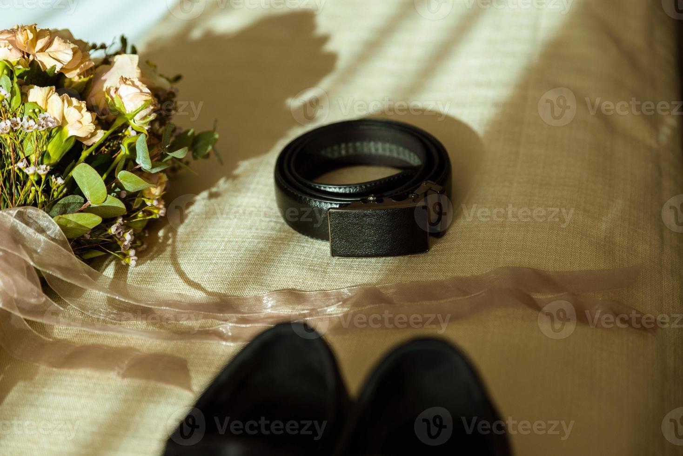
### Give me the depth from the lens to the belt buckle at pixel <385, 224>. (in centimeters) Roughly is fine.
Approximately 57 cm.

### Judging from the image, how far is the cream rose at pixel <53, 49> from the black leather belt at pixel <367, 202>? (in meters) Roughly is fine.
Estimated: 0.22 m.

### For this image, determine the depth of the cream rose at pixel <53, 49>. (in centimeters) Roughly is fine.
Maybe 57 cm.

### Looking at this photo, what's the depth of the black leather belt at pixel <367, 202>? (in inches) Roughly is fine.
I'd estimate 23 in.

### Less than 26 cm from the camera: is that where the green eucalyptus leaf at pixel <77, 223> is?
No

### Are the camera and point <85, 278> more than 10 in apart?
Yes

